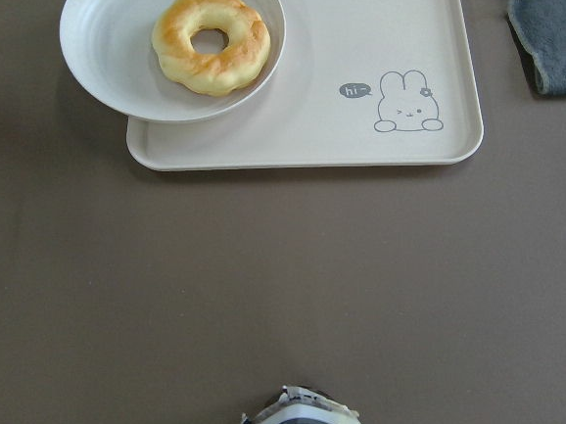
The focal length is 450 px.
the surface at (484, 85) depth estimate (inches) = 16.3
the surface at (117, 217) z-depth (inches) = 15.0
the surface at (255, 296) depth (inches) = 14.1
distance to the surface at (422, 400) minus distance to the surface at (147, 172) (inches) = -2.5
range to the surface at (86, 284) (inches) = 14.3
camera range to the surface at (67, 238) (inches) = 14.8
